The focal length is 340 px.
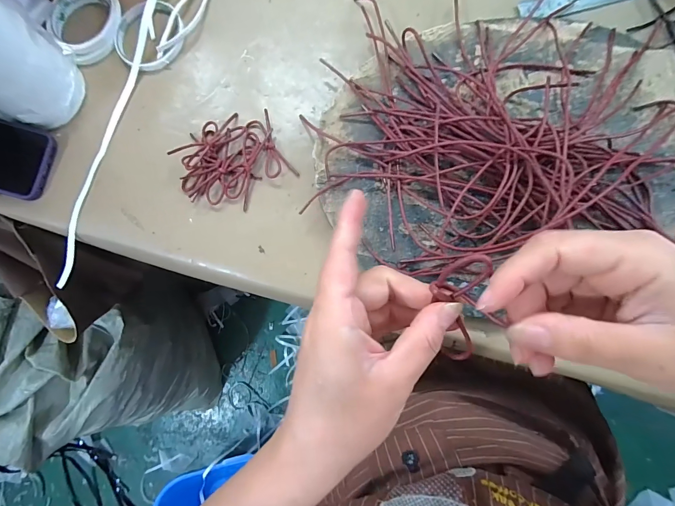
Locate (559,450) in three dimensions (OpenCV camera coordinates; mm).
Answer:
(219, 197, 340)

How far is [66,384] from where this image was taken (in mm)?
606

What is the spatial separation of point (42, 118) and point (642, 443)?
1319mm

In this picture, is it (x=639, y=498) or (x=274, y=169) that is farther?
(x=639, y=498)

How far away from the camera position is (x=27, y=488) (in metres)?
0.90

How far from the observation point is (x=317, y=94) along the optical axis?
367 millimetres

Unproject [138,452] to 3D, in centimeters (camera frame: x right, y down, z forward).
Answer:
(-58.5, 58.6, 93.6)

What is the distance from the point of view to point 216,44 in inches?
15.11

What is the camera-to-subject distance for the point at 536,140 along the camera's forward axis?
29.2 cm

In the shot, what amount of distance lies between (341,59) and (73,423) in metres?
0.75

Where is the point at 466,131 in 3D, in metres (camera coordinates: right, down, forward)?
(0.114, -0.108, 0.318)

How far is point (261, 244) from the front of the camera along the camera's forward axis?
34.0cm

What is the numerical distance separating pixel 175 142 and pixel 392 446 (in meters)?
0.38

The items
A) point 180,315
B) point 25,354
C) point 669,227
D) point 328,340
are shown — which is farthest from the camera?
point 180,315

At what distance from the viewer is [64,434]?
0.60 metres

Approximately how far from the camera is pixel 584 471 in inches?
12.41

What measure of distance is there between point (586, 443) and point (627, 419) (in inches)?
28.02

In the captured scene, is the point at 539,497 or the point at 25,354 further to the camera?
the point at 25,354

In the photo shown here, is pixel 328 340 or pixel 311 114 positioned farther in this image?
pixel 311 114

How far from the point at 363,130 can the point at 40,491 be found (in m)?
1.32

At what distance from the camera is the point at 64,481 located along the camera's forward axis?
2.980 ft

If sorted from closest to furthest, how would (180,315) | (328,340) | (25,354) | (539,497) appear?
(328,340) < (539,497) < (25,354) < (180,315)

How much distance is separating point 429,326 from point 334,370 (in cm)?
5.4
